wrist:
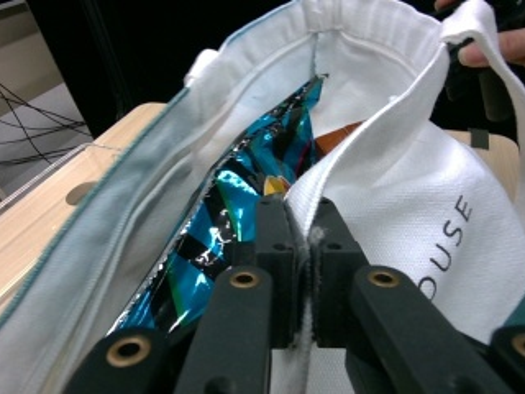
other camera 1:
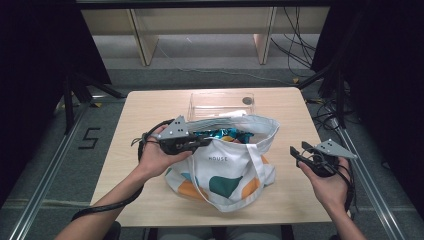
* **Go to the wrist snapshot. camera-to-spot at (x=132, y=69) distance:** 1342 mm
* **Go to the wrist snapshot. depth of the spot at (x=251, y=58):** 213 mm
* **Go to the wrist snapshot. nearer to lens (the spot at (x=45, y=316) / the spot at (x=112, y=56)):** the spot at (x=45, y=316)
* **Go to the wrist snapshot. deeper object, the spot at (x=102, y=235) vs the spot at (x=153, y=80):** the spot at (x=153, y=80)
